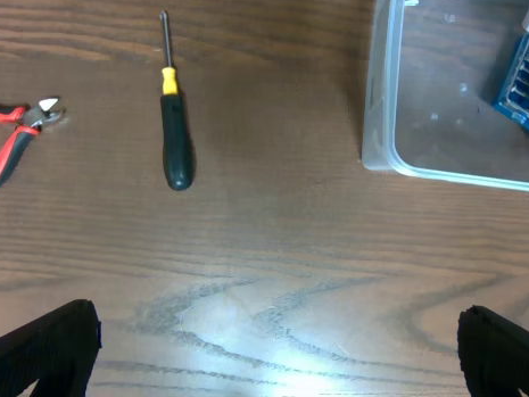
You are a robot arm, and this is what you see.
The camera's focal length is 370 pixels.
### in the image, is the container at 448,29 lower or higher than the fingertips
higher

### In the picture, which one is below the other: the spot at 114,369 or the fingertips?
the spot at 114,369

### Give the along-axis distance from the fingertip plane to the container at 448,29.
28.5 cm

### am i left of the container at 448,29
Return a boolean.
true

